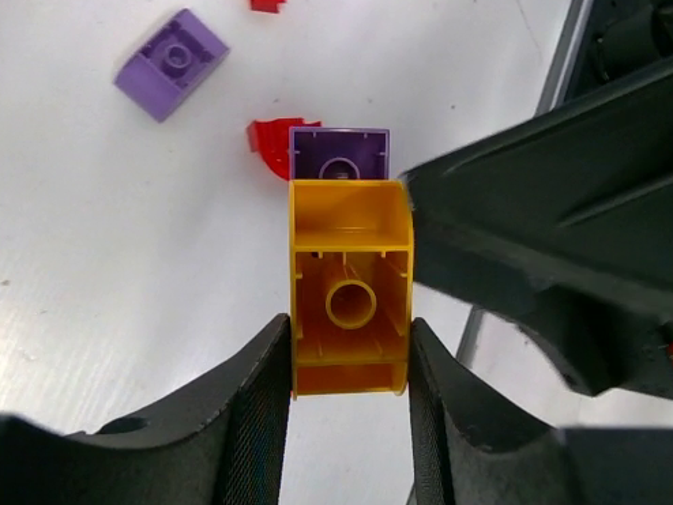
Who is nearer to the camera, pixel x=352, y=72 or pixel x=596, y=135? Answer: pixel x=596, y=135
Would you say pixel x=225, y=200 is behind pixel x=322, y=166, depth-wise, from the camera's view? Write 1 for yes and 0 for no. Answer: 1
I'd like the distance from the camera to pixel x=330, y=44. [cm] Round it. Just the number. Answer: 37
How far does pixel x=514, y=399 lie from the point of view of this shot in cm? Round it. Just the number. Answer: 41
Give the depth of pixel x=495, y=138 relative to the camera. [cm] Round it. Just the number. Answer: 11
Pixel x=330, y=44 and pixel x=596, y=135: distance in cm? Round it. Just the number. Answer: 28
